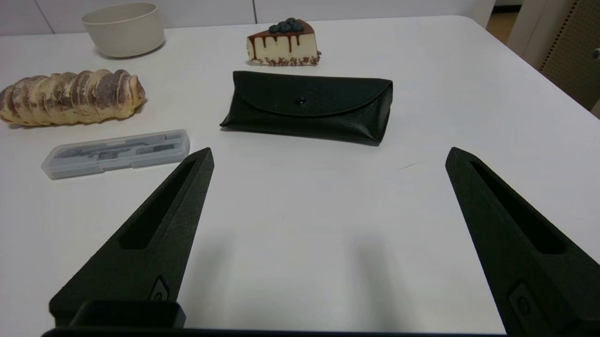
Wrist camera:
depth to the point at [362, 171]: 0.258 m
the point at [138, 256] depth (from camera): 0.075 m
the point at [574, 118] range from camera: 0.307 m
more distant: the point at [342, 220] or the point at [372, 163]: The point at [372, 163]
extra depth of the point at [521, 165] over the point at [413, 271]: 0.068 m
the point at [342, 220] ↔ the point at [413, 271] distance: 0.057 m
